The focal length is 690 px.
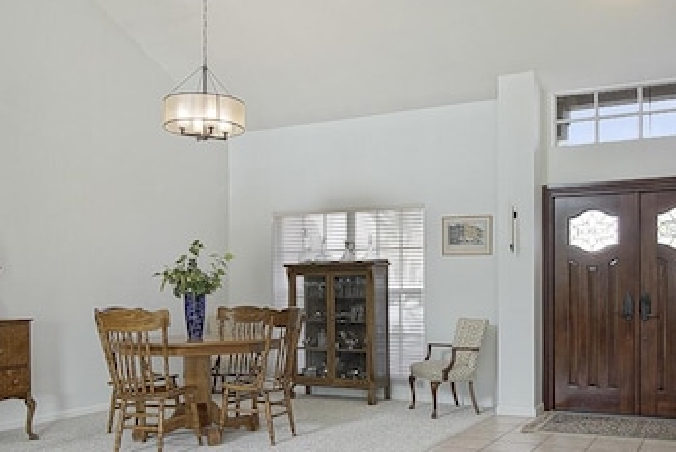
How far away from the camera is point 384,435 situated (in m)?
5.23

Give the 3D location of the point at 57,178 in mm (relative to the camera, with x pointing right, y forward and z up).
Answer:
(-2440, 6359, 398)

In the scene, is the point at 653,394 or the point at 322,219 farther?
the point at 322,219

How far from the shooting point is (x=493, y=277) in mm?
6457

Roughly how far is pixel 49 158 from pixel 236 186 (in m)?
2.30

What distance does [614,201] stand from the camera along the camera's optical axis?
5.99 meters

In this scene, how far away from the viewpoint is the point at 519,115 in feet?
20.1

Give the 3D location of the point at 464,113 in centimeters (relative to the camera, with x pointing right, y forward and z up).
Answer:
(126, 680, 110)

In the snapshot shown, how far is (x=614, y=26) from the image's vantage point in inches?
213

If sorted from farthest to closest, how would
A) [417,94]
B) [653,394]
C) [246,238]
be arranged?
[246,238] → [417,94] → [653,394]

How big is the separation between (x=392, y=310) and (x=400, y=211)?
103cm

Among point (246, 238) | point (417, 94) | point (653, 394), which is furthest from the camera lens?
point (246, 238)

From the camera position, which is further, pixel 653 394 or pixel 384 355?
pixel 384 355

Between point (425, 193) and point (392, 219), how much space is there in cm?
44

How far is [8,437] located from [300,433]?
2.26 m

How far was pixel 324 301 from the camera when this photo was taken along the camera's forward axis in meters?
7.05

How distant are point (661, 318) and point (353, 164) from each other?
348 cm

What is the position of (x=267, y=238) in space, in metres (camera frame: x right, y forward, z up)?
(-0.78, 7.92, -0.16)

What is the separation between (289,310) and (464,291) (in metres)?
2.06

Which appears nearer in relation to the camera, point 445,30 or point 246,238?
point 445,30

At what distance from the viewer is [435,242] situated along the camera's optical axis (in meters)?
6.83

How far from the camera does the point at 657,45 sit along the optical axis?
216 inches

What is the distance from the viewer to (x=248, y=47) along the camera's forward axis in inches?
269
